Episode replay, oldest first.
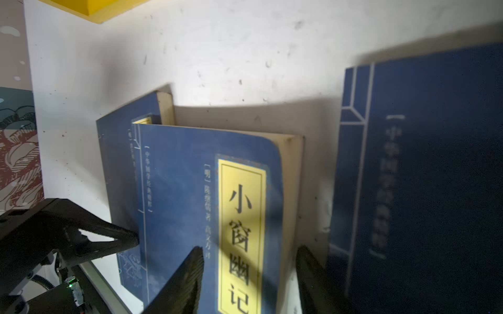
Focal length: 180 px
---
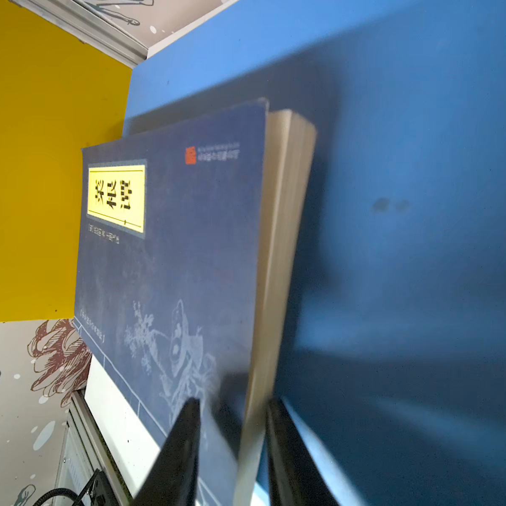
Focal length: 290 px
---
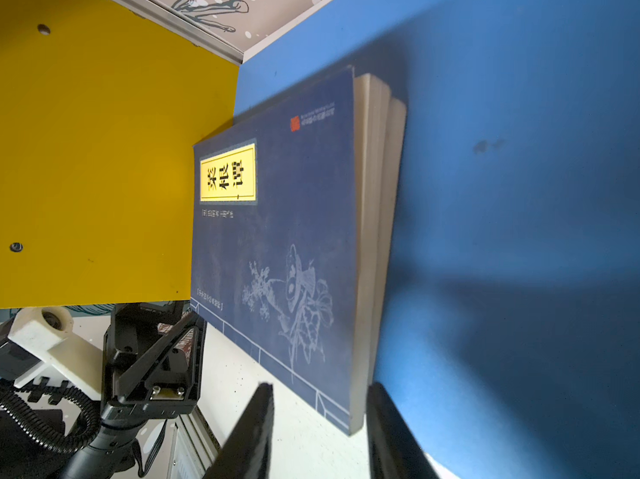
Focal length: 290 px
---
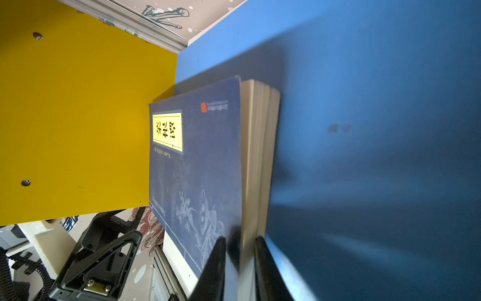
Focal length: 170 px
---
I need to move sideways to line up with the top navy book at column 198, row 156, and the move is 2.8 centimeters left.
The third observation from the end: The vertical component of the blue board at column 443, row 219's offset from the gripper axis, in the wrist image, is 6.0 centimeters up.
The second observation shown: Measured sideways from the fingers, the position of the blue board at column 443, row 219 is 5.6 centimeters right.
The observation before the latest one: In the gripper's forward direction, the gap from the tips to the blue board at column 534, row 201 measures 2.2 centimeters.
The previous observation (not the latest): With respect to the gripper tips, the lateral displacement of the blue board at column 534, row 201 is 6.8 centimeters right.
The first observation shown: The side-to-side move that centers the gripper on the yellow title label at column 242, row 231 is 0.3 centimeters left.
